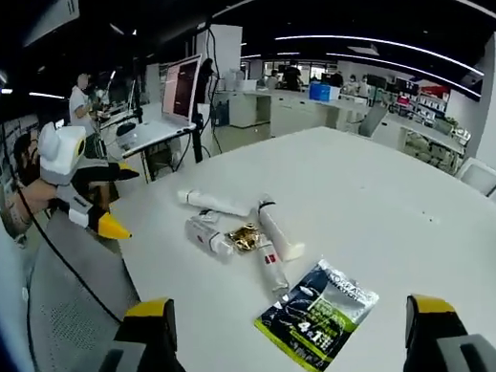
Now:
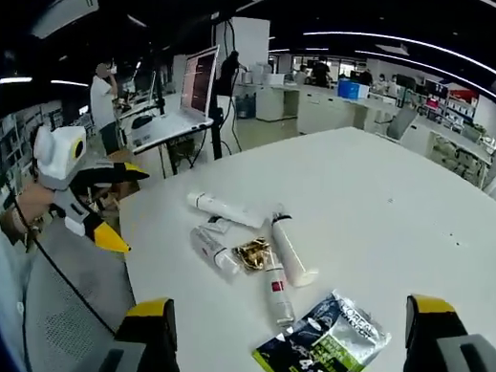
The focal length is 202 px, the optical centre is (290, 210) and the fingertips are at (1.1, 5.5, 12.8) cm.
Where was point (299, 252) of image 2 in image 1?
[285, 231]
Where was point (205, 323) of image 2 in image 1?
[206, 301]
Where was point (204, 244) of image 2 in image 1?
[198, 231]
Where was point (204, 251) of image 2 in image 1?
[200, 238]
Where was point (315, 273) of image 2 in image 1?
[302, 248]
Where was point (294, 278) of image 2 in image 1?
[284, 254]
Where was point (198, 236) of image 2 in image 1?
[192, 226]
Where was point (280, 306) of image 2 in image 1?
[274, 275]
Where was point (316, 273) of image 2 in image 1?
[303, 247]
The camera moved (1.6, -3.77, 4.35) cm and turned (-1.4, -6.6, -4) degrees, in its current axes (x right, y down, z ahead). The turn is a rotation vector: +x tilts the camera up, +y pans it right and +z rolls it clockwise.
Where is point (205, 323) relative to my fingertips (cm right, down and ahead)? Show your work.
Match in image 1: (206, 301)
Lens distortion: too large to triangulate
Depth ≈ 23.0 cm
Right of the camera ≈ -11.7 cm
Down from the camera ≈ 15.8 cm
Offset = (right, down, depth) - fingertips = (-11.7, 15.8, 23.0) - (1.1, 5.5, 12.8) = (-12.8, 10.3, 10.2) cm
Between the fingers? no
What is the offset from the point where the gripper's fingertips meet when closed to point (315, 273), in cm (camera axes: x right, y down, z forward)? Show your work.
Match in image 1: (302, 248)
Lens distortion: too large to triangulate
Depth ≈ 28.0 cm
Right of the camera ≈ 3.7 cm
Down from the camera ≈ 9.2 cm
Offset = (right, down, depth) - fingertips = (3.7, 9.2, 28.0) - (1.1, 5.5, 12.8) = (2.6, 3.7, 15.2) cm
Between the fingers? no
